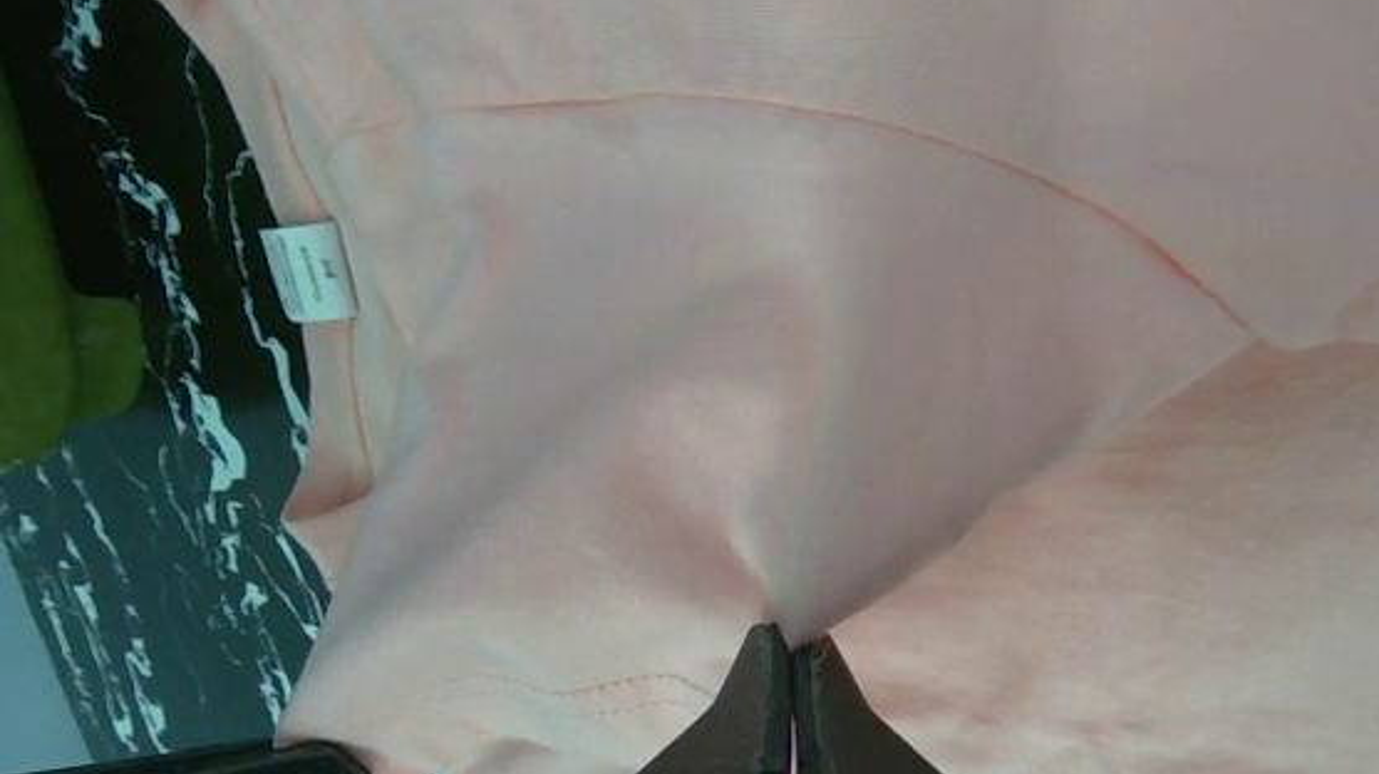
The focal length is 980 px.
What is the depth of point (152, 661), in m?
0.435
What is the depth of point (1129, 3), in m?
0.139
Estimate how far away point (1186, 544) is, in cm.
17.0
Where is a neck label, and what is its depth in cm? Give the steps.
Position in the image: (313, 276)
Edges: (297, 227), (323, 320)
Size in the image = sqrt((323 - 297)**2 + (320 - 227)**2) = 97 px
Physical size ~ 2.5 cm
Depth = focal length * physical size / size in the image = 980 * 2.5 / 97 = 25.3 cm
